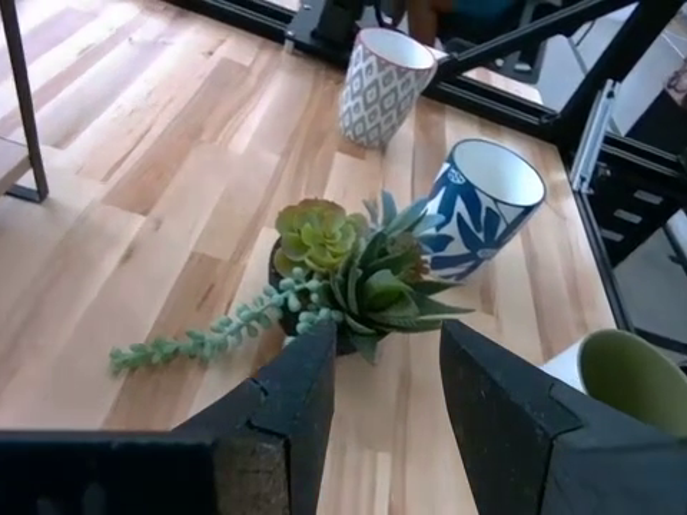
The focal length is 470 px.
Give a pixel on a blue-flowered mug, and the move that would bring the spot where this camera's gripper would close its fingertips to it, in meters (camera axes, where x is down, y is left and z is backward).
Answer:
(478,208), offset (-0.058, -0.091, -0.244)

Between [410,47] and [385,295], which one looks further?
[410,47]

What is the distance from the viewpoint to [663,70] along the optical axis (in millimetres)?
2819

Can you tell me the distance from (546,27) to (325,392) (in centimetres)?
63.8

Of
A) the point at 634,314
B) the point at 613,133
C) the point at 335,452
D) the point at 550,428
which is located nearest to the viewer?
the point at 550,428

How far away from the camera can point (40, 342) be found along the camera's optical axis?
0.284m

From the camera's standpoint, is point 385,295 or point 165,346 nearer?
point 385,295

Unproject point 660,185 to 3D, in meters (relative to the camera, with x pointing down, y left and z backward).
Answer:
(-0.111, -0.485, -0.694)

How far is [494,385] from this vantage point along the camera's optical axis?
0.248 ft

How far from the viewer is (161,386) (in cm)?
28.8

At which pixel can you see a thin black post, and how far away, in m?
(23, 99), 0.295 m

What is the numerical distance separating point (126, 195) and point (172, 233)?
0.055 m

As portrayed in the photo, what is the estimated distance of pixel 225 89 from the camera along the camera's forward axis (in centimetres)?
52.7

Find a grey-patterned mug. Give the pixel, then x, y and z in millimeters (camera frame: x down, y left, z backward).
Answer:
[379,87], at (-173, -37, -474)

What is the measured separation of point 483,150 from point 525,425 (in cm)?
36.0

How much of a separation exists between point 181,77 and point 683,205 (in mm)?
749

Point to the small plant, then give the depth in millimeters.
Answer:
(349, 279), 267 millimeters

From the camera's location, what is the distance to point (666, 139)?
2454mm

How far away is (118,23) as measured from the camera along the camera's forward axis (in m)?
0.548

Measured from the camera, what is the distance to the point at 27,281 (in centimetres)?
30.8

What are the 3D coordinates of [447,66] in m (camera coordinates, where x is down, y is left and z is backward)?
(-0.266, -0.144, -0.642)
